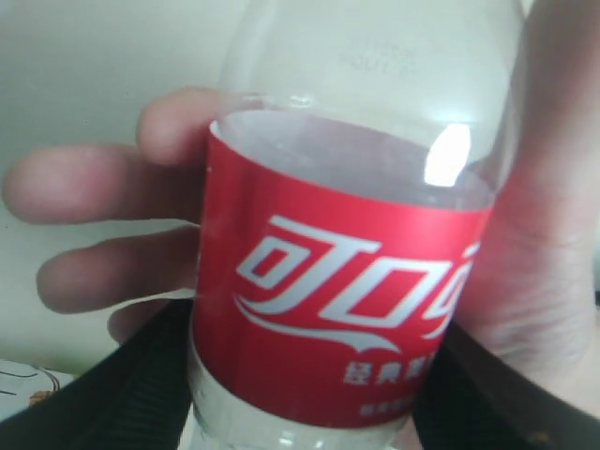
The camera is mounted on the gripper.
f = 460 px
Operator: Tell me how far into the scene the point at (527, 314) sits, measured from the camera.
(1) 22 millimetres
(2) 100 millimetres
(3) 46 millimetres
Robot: 2
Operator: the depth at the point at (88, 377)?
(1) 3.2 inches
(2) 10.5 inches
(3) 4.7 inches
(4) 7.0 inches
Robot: 1
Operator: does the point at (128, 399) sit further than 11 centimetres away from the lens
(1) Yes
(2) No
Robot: 2
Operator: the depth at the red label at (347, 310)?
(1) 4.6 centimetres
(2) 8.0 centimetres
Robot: 2
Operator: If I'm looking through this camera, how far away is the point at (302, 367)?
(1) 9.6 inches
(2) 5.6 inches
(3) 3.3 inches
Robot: 3
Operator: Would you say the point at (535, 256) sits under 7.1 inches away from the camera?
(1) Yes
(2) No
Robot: 1
